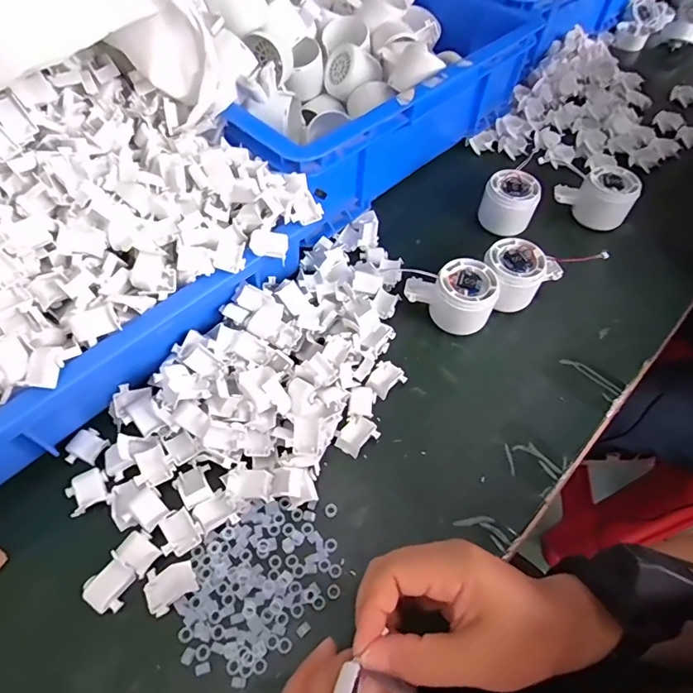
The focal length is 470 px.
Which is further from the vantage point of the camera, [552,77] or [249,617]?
[552,77]

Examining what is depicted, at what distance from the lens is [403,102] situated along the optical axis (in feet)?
1.52

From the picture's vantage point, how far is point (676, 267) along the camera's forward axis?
1.763 feet

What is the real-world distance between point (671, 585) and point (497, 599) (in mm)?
98

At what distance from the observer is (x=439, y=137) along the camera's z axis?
0.60 meters

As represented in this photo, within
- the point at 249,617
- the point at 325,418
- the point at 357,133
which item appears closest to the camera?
the point at 249,617

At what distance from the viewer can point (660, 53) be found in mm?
890

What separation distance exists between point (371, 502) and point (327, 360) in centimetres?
12.1

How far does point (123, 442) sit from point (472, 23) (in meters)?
0.67

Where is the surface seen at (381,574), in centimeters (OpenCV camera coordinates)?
(1.9, 12.5, 25.7)

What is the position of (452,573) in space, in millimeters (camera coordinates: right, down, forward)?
(57, 122, 251)

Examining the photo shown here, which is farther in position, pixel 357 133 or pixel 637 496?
pixel 637 496

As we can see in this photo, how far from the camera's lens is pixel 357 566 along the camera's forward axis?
34.0 cm

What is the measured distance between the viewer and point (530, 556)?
1058 millimetres

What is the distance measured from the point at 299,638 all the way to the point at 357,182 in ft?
1.39

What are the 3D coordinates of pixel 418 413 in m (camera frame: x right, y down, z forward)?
(0.063, 0.059, 0.409)

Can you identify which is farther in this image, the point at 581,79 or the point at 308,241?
the point at 581,79

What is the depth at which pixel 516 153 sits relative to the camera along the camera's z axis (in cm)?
62.7

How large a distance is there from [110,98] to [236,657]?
44.8 centimetres

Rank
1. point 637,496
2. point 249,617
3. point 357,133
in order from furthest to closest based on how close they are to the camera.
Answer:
point 637,496 > point 357,133 > point 249,617

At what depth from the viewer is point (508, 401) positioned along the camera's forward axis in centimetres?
42.5

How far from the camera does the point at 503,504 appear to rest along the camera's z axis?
0.37 meters

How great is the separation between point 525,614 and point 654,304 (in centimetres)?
39.6
